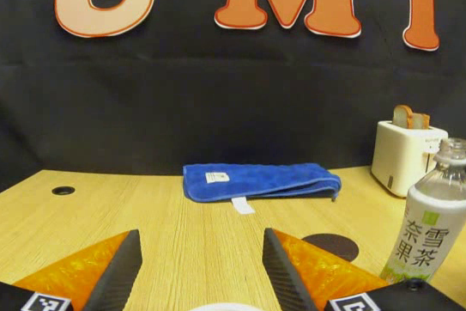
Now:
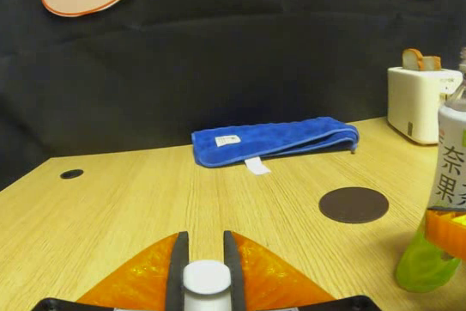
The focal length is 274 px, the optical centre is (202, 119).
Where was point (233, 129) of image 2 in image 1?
[224, 167]
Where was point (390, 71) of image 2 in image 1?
[379, 125]
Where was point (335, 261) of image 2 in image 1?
hidden
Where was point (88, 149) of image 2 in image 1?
[82, 168]
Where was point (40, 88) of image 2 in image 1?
[43, 102]
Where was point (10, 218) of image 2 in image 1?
[2, 228]
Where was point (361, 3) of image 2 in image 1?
[362, 55]
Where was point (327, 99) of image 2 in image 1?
[317, 143]
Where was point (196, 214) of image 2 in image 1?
[183, 245]
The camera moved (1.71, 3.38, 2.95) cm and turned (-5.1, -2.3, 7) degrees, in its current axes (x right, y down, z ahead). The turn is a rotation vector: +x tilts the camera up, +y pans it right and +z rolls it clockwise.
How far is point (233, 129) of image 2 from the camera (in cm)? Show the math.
Match in image 1: (224, 167)
Lens distortion: too large to triangulate
Estimated depth ~ 64.3 cm
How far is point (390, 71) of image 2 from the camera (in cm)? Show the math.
Match in image 1: (379, 125)
Lens distortion: too large to triangulate
Estimated depth ~ 52.5 cm
